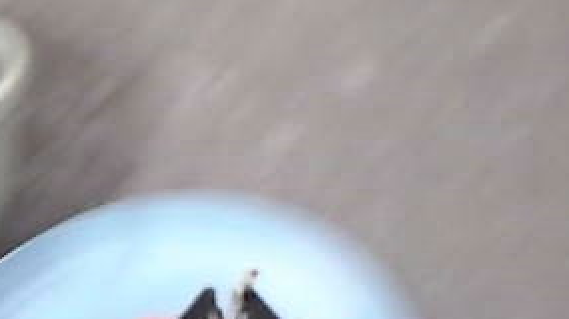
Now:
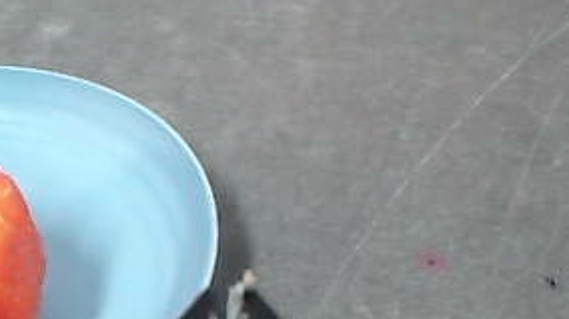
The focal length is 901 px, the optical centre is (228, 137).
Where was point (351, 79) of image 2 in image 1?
[559, 234]
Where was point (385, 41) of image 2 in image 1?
out of view
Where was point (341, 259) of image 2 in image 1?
out of view
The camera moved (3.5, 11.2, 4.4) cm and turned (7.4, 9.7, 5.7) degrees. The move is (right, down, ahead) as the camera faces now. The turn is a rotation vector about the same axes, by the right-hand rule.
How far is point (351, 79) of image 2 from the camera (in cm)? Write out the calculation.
Match in image 1: (559, 234)
Lens distortion: small
Corrected for the turn = (559, 234) rotated by (-7.4, -9.7, -5.7) degrees = (413, 321)
Parallax in y = 321 - 79 = 242 px
Pixels from centre = 321 - 137 = 184 px
Depth = (focal length * move down - pixels from centre * move ahead) / parallax = (901 * 11.2 - 184 * 4.4) / 242 = (10091.2 - 809.6) / 242 = 9281.6 / 242 = 38.4 cm
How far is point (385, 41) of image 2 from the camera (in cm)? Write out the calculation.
Match in image 1: out of view, so can't triangulate
Estimated depth: about 41.0 cm
